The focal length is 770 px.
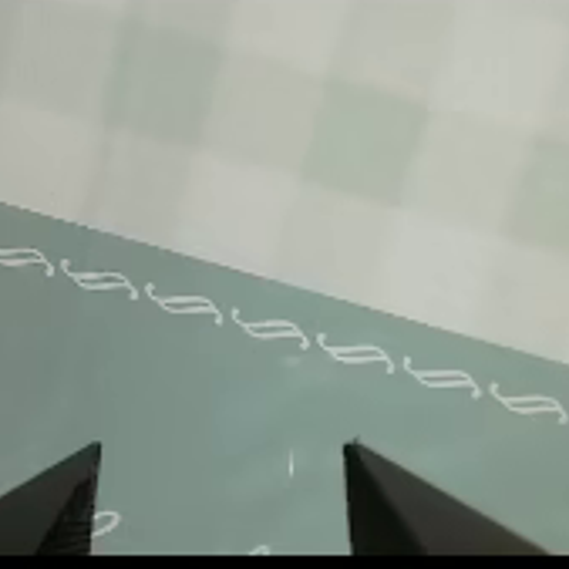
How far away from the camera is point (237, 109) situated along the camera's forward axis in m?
0.30

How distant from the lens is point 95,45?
295 millimetres

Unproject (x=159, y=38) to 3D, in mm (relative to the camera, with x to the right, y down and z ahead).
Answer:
(-48, -94, 295)

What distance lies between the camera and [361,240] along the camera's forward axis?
1.004 ft

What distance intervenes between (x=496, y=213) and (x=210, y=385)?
0.13m

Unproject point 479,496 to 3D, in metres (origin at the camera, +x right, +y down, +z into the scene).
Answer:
(0.079, 0.086, 0.319)

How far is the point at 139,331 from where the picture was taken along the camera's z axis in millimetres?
308

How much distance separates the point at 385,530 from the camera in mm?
165

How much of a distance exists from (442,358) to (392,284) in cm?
3.6

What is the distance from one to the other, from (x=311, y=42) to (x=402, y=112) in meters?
0.04

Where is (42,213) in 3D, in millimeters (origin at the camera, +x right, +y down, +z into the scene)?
(-97, -28, 303)

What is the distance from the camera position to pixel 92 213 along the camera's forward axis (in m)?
0.30

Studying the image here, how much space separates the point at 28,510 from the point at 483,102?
0.747 feet

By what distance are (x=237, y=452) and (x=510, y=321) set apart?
120 mm

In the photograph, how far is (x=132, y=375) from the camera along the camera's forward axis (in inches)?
12.19

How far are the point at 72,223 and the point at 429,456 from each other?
172 mm

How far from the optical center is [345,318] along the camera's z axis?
309mm

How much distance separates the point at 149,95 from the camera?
29.8cm
